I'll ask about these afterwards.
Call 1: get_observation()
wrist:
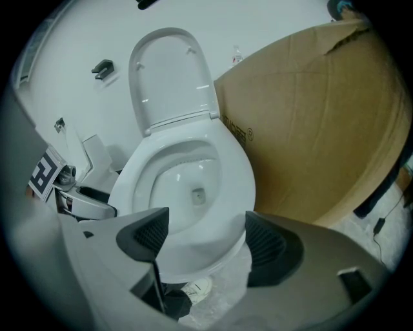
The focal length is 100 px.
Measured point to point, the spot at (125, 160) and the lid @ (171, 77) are 39in apart.
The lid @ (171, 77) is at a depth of 14in.
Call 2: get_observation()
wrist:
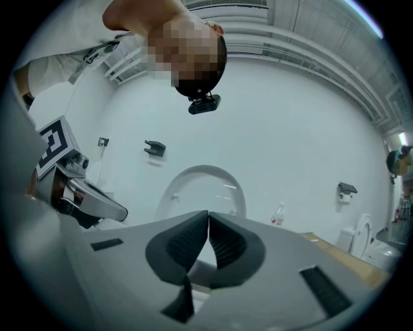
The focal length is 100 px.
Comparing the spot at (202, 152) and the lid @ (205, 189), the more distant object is the spot at (202, 152).
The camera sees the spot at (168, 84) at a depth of 41in.
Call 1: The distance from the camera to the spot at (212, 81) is 14in.
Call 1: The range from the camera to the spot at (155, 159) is 13in.
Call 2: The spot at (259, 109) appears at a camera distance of 29in.
